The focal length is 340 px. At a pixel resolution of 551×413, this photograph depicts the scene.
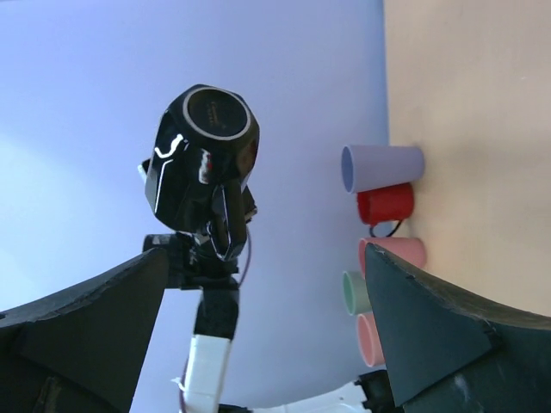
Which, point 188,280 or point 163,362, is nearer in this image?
point 188,280

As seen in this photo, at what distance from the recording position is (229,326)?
468mm

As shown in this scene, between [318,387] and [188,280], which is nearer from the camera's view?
[188,280]

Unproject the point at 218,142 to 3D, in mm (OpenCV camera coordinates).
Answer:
(-38, -42, 216)

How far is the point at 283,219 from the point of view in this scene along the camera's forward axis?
0.776 metres

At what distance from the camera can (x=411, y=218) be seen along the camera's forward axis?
0.646 metres

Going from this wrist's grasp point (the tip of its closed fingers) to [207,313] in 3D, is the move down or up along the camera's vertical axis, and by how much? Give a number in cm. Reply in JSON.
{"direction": "down", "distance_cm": 12.2}

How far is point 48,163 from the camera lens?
28.11 inches

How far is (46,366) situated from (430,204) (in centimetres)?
58.2

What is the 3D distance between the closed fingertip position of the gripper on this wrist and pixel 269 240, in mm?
636

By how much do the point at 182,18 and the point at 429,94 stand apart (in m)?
0.503

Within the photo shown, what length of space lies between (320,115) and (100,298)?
2.293 ft

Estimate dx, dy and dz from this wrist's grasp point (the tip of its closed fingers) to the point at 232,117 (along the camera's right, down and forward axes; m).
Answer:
(-0.025, -0.081, 0.080)

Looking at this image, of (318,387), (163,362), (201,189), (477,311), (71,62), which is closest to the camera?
(477,311)

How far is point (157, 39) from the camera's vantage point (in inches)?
27.08

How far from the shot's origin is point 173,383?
0.792m

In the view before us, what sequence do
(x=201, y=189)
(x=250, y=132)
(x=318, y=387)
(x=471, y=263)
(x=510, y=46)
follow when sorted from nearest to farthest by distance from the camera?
(x=250, y=132) → (x=201, y=189) → (x=510, y=46) → (x=471, y=263) → (x=318, y=387)

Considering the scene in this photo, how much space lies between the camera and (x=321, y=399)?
548 mm

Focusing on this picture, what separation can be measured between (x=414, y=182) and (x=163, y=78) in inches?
21.39

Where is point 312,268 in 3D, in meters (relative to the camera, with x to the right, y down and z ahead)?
(0.084, 0.141, 0.803)

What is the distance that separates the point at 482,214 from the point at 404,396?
1.335ft

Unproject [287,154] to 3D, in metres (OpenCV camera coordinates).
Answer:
(0.023, -0.120, 0.750)

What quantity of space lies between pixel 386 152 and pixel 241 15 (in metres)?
0.417

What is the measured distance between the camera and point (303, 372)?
33.61 inches

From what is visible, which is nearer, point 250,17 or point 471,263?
point 471,263

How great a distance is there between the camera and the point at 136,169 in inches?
28.78

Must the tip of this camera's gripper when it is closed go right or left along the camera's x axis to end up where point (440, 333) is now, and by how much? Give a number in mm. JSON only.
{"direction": "right", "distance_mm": 42}
